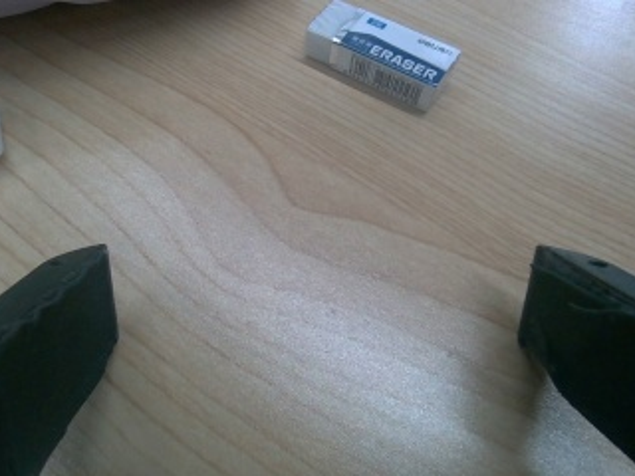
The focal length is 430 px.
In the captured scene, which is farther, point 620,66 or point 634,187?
point 620,66

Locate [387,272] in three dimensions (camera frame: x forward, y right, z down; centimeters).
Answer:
(10.7, 1.7, 0.8)

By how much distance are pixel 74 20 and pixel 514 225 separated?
0.153 meters

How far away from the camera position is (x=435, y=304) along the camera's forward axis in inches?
4.10

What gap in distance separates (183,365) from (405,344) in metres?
0.050

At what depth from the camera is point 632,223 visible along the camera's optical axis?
0.119m

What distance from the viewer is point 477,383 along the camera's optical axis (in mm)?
97

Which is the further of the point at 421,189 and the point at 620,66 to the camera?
the point at 620,66

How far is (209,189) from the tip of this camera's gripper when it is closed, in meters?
0.035

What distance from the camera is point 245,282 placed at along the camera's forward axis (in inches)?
4.02

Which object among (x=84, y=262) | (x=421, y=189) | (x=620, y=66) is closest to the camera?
(x=84, y=262)

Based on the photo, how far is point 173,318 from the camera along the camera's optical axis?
3.80 inches

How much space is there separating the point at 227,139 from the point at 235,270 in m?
0.040

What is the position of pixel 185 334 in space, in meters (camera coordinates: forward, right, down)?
(0.095, -0.030, 0.022)

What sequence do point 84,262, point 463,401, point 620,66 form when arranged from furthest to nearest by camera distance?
point 620,66 → point 463,401 → point 84,262

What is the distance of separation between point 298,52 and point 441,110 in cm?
4.9

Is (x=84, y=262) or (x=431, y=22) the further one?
(x=431, y=22)

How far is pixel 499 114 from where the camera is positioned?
13.3cm

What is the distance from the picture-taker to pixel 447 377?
0.097 m

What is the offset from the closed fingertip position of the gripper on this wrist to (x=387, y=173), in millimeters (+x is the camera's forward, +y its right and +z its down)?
(7, 20, -26)

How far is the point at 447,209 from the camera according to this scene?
0.382ft

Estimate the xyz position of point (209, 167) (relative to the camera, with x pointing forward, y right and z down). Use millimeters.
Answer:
(116, -30, -19)

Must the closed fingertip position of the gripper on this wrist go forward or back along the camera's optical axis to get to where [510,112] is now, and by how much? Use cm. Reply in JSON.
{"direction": "forward", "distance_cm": 2.1}

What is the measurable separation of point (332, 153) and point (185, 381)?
7.1cm

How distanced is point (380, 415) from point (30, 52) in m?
0.150

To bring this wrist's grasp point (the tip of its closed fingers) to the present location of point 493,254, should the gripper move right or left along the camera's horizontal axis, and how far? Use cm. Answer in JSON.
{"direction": "right", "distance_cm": 4.5}

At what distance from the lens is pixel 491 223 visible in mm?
116
